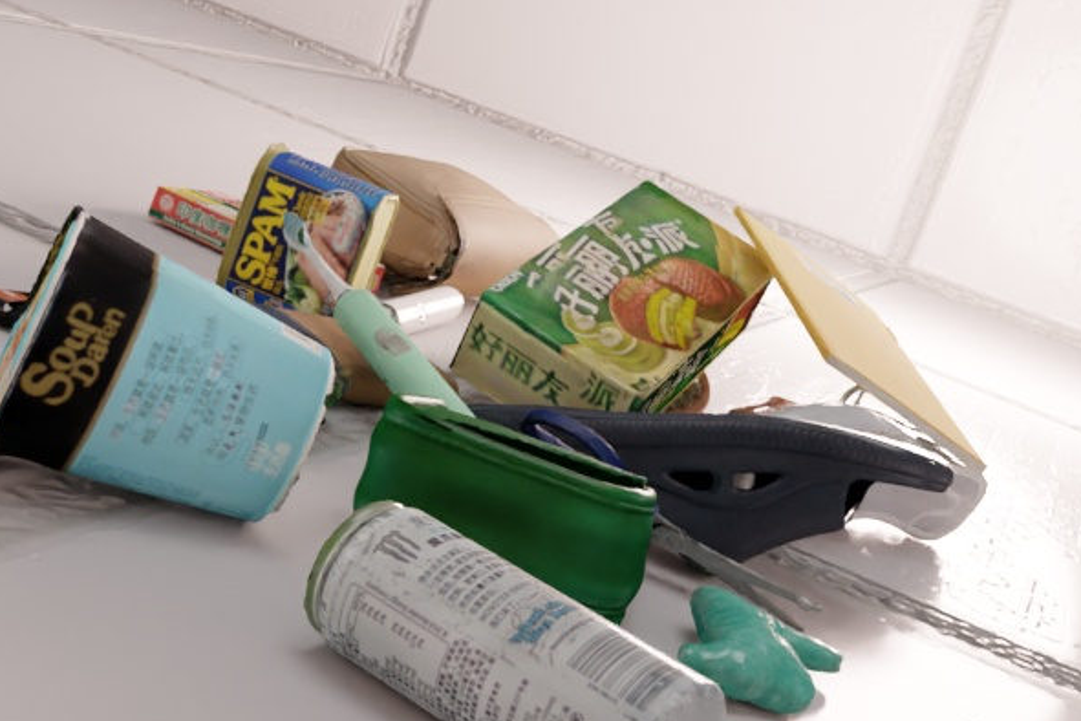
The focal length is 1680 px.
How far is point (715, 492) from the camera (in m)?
0.84
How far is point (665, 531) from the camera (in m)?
0.81
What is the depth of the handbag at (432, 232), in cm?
130.7
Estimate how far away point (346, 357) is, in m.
0.93
